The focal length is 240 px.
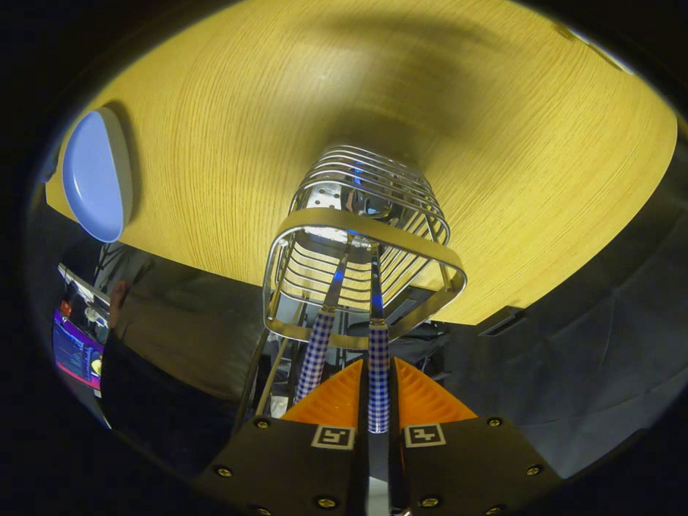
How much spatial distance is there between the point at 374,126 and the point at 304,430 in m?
0.188

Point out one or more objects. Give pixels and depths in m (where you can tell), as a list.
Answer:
- wire holder (360,237)
- checked handle (378,376): 0.110 m

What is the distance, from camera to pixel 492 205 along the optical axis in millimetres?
173

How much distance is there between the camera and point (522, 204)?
6.51 inches

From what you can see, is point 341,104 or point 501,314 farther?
point 501,314

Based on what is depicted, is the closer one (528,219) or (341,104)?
(341,104)

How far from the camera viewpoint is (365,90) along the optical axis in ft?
0.382

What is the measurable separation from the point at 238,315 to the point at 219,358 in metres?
0.121

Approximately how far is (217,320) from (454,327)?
100.6 centimetres

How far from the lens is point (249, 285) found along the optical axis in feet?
1.764

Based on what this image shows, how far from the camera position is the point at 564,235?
18.0 centimetres

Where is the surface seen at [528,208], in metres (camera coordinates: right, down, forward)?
(0.165, -0.056, 0.167)

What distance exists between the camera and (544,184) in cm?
14.3

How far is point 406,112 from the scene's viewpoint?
12.6 centimetres

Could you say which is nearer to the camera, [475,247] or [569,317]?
[475,247]

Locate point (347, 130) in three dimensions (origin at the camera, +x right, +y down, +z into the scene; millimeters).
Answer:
(-1, -99, 142)

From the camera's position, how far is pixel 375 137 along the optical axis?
5.67 inches

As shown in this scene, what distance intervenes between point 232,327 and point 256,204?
1.137 feet
